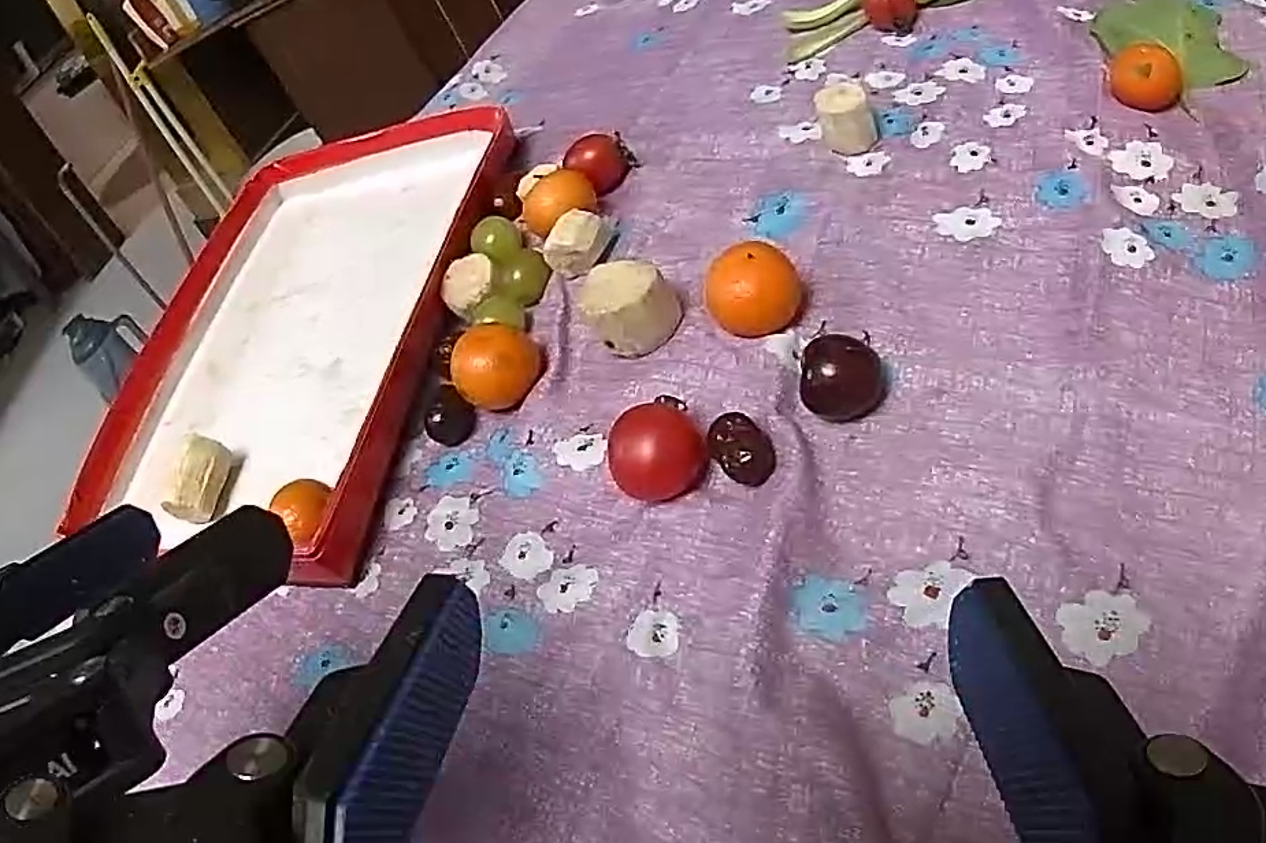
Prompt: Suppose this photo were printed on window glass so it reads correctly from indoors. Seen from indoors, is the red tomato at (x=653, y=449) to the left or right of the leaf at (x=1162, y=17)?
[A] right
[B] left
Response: [B]

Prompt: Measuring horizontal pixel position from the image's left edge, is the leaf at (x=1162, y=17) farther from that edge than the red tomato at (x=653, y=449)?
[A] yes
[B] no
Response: [A]

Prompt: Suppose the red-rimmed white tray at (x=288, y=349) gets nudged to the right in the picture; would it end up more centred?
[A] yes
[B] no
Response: [A]

